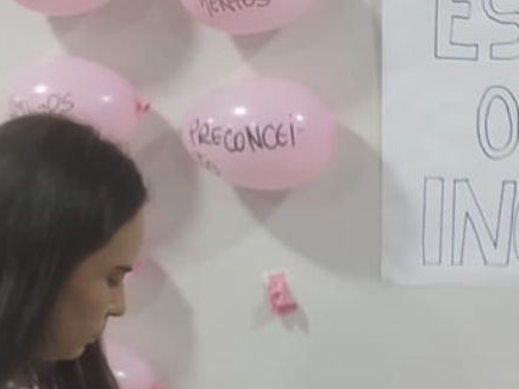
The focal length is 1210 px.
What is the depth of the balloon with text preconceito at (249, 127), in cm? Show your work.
Edge pixels: (181, 134), (336, 134)
Physical size: about 20.4 cm
Size in the image = 336 - 181 = 155 px
Distance = focal length * physical size / size in the image = 1210 * 20.4 / 155 = 159.3 cm
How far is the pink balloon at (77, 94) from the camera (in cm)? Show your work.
Edge pixels: (17, 80), (146, 112)
Physical size: about 18.0 cm
Size in the image = sqrt((146 - 17)^2 + (112 - 80)^2) = 133 px
Distance = focal length * physical size / size in the image = 1210 * 18.0 / 133 = 163.8 cm
